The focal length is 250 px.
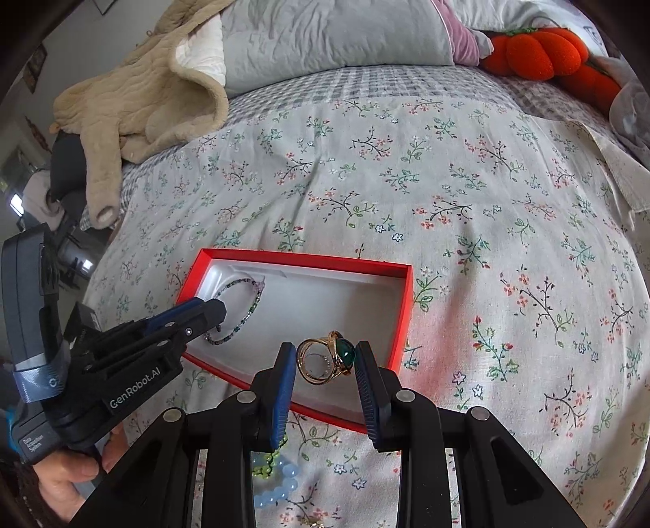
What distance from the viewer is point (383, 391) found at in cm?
8.0

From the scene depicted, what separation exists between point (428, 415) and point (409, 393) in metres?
0.013

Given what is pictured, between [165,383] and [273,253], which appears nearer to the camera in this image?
[165,383]

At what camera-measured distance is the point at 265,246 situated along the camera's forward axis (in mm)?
249

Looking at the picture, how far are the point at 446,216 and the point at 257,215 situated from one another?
21.0cm

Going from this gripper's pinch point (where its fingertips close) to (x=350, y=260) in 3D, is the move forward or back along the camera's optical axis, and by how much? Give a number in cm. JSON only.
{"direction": "forward", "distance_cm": 2.0}

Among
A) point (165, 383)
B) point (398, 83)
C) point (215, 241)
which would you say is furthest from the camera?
point (398, 83)

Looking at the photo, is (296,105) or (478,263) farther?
(296,105)

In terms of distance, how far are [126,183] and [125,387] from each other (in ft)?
2.701

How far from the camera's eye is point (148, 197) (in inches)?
18.63

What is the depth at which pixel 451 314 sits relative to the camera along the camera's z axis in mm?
171

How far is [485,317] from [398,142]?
0.789 ft

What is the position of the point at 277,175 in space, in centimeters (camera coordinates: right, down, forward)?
(-6.9, -15.8, 33.1)

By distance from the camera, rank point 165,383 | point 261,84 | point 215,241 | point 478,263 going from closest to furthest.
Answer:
point 165,383 < point 478,263 < point 215,241 < point 261,84

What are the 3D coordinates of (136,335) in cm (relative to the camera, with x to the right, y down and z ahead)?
(-14.3, 3.7, 14.7)

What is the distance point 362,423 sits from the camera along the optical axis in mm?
112

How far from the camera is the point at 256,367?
15.9 centimetres

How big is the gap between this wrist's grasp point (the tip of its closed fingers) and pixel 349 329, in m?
0.027

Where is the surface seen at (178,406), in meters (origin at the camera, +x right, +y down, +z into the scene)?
(-0.151, 0.123, 0.203)

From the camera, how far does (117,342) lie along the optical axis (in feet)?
0.441

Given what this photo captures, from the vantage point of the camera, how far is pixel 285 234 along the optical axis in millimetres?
247

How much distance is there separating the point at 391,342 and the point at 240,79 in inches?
28.45

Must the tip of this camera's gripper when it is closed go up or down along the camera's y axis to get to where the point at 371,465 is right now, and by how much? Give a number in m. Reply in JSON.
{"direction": "down", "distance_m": 0.087}

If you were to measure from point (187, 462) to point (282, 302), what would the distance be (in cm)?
13.1

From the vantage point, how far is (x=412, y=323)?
180 mm

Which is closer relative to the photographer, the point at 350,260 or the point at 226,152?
the point at 350,260

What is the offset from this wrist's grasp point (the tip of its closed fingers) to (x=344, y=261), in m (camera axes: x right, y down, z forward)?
(0.010, -0.051, 0.022)
